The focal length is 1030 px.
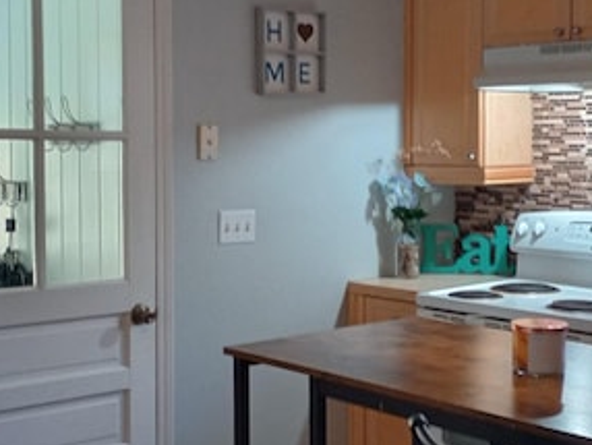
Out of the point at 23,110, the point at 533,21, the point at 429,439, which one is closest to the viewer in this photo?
the point at 429,439

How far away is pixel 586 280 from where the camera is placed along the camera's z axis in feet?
12.5

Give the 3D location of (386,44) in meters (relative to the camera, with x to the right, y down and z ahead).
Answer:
(0.36, -0.70, 4.03)

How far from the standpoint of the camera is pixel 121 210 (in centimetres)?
326

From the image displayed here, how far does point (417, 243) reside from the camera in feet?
13.4

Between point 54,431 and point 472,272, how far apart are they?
1820mm

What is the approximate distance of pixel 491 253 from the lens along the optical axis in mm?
4166

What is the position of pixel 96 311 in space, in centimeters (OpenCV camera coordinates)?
(-62, 28, 322)

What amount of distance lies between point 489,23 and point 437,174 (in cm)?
63

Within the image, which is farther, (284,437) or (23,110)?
(284,437)

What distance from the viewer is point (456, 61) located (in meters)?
3.90

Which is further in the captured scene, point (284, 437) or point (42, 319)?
point (284, 437)

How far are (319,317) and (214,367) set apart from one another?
0.51 metres

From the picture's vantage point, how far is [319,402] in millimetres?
2259

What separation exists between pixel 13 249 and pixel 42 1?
0.74 metres

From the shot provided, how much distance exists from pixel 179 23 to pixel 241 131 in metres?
0.44

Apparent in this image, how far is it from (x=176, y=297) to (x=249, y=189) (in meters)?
0.47

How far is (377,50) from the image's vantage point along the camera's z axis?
13.1 feet

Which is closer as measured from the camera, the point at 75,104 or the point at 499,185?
the point at 75,104

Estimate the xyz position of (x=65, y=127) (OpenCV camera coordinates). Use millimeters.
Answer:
(-696, -288, 3117)

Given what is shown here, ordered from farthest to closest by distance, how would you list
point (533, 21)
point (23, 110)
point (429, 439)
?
1. point (533, 21)
2. point (23, 110)
3. point (429, 439)

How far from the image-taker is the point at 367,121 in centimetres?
397

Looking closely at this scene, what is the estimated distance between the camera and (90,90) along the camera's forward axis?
3.17 metres
